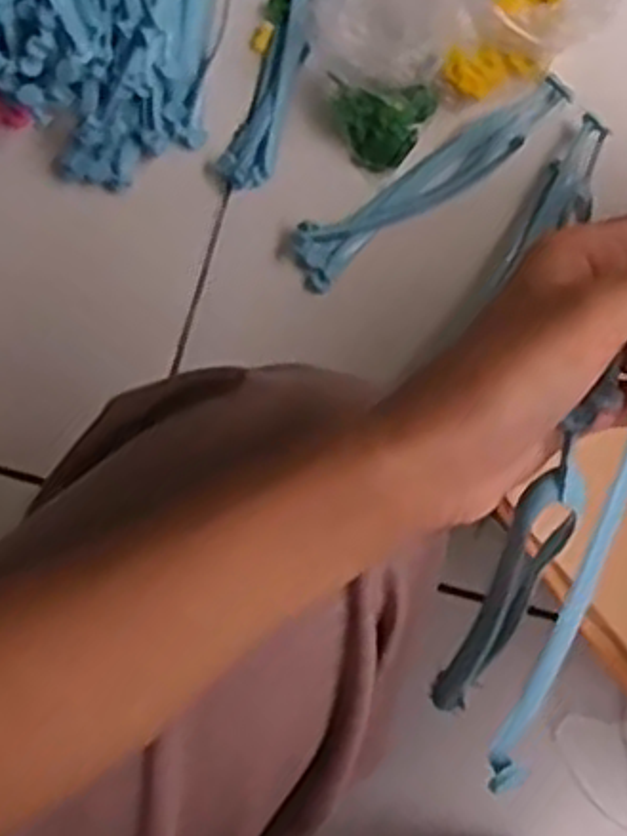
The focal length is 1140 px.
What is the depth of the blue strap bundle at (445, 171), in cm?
71.0
